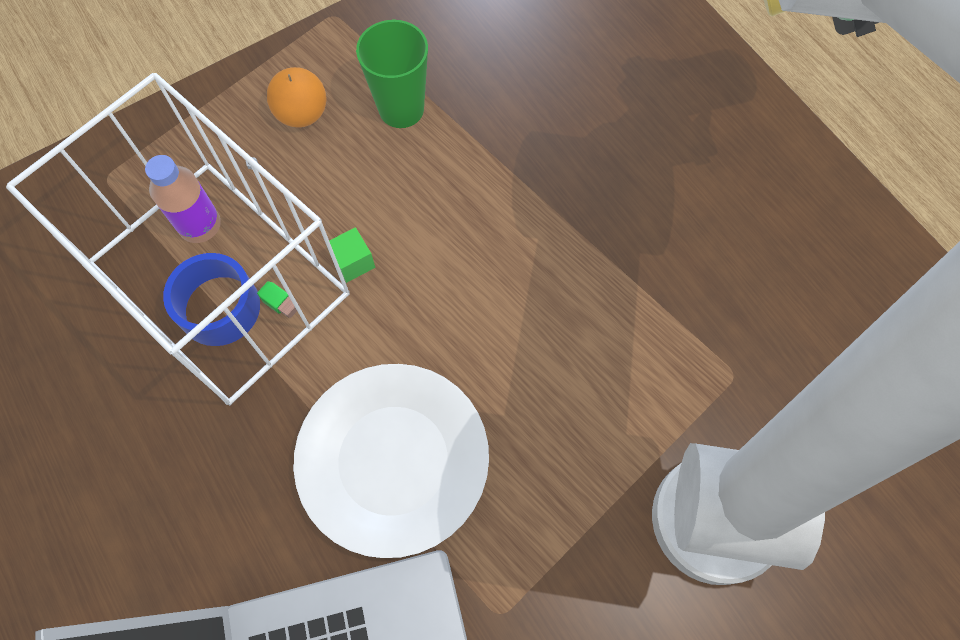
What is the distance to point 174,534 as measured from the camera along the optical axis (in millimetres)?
819

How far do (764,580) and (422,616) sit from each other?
34.1 cm

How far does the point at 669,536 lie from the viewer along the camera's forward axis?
783 millimetres

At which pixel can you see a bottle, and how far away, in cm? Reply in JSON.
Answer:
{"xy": [182, 200], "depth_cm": 85.7}

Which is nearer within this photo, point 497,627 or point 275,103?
point 497,627

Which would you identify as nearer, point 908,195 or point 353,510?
point 353,510

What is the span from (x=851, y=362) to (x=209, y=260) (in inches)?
26.36

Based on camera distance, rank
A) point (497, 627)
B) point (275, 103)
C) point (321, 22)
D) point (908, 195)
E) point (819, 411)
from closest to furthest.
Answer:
1. point (819, 411)
2. point (497, 627)
3. point (275, 103)
4. point (321, 22)
5. point (908, 195)

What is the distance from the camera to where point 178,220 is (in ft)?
2.908

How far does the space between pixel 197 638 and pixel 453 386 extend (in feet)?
1.115

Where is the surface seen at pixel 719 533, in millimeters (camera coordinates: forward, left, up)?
(683, -203, -181)

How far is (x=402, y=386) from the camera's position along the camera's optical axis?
2.828ft

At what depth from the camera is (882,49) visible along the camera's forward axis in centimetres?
205.5

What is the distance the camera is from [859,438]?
1.499 feet

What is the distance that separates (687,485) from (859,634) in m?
0.245

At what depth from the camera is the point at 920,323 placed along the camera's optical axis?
375mm

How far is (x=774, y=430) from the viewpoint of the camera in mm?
561

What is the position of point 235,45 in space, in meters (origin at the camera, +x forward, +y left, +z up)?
(2.064, 0.628, 0.705)
